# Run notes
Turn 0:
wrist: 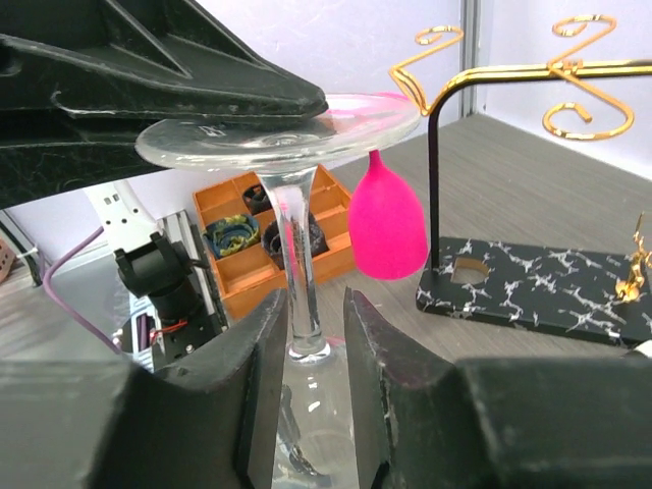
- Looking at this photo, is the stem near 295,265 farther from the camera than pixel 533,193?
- No
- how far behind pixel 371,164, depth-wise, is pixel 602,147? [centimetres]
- 34.8 cm
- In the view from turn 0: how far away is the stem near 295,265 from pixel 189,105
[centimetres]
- 5.3 cm
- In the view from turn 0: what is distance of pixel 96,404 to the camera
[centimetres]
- 3.2 cm
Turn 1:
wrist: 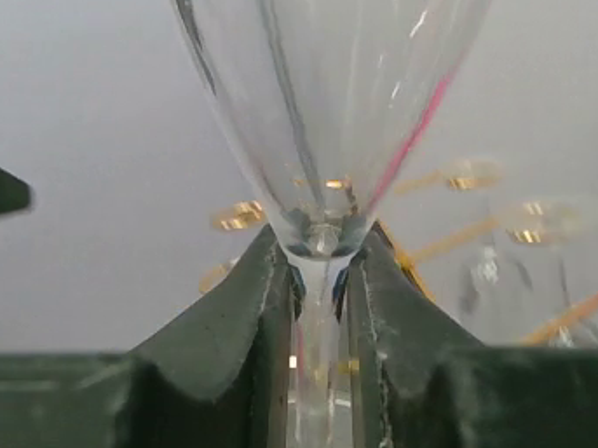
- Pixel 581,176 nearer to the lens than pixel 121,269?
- Yes
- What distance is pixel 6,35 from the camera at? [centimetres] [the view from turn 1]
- 72.9 cm
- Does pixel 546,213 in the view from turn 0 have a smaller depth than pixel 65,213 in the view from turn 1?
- Yes
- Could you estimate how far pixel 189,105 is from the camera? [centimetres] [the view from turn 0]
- 10.7 cm
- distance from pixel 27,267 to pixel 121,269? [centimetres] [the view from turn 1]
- 12.3 cm
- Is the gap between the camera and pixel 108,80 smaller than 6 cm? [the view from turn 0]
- No
